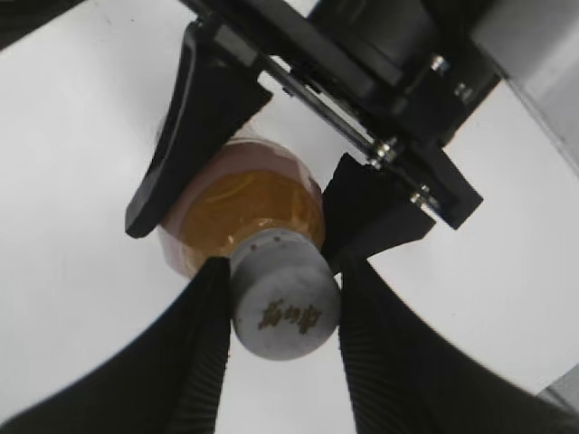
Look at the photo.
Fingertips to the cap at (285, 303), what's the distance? 0.5 in
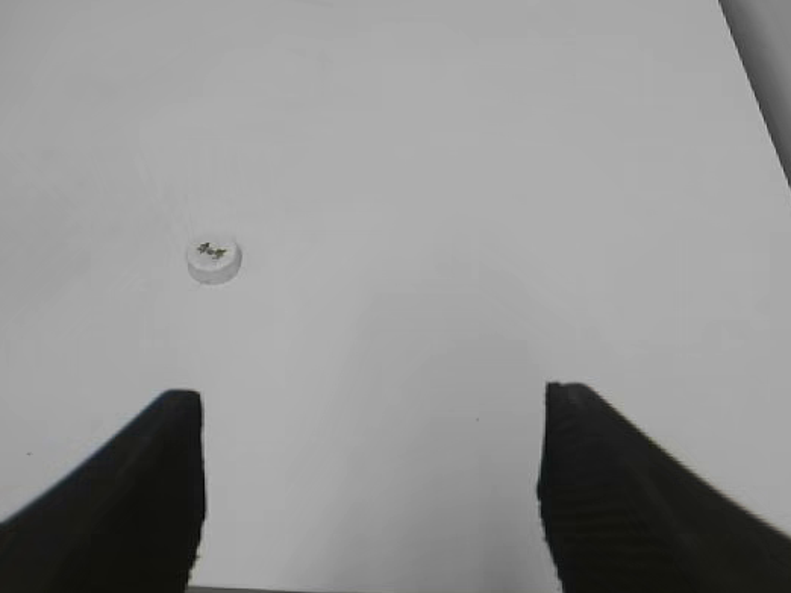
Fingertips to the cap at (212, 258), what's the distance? 12.5 in
